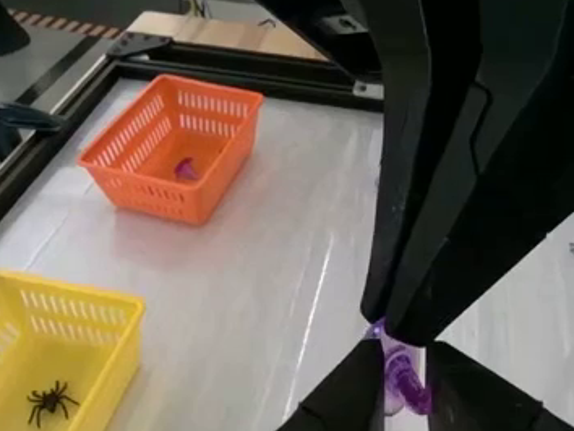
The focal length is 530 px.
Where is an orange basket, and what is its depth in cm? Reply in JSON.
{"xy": [164, 159], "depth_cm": 52.3}
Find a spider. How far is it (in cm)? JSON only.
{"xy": [52, 397], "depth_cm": 34.8}
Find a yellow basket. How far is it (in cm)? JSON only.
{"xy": [38, 331], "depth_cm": 37.4}
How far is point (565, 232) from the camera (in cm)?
50.1
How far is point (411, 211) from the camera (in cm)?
10.7
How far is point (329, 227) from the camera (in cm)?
48.1
